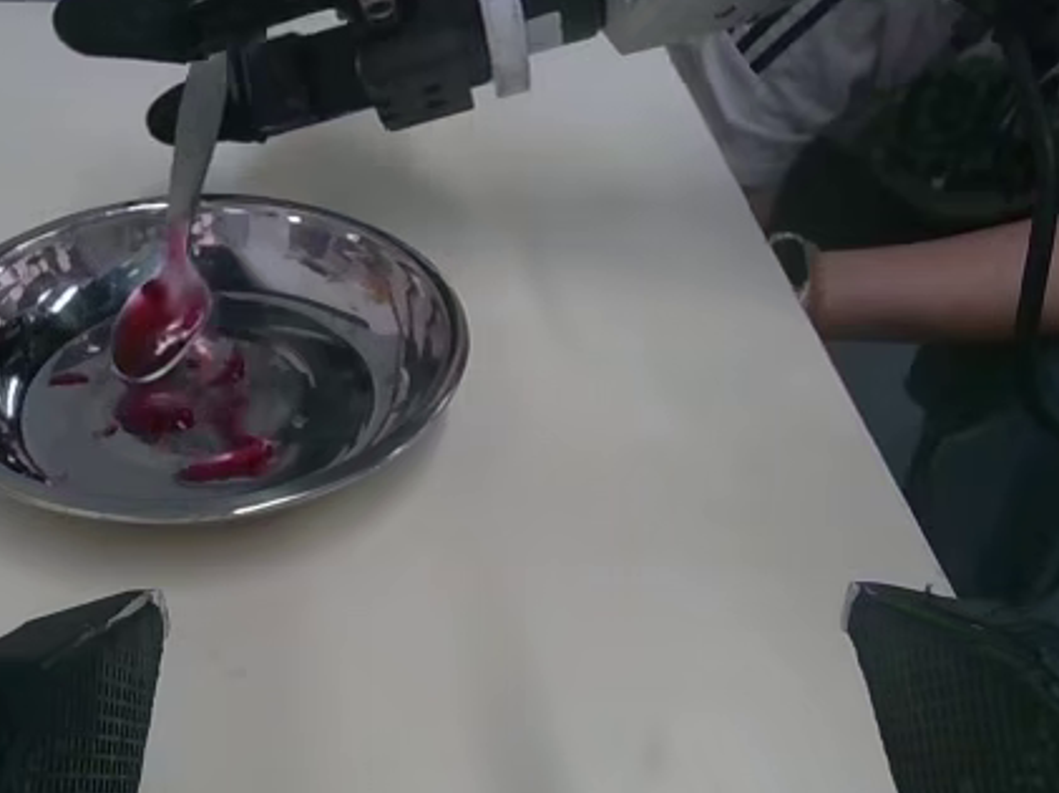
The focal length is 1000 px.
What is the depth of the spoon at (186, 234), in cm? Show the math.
True size ≈ 8.8 cm
Opposite edges: (143, 383), (226, 98)
Apparent size = √((226 - 143)² + (383 - 98)²) = 297 px
Depth = focal length · true size / apparent size = 1000 · 8.8 / 297 = 29.6 cm
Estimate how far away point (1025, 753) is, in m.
0.072
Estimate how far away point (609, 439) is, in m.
0.271
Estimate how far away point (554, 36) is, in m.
0.272
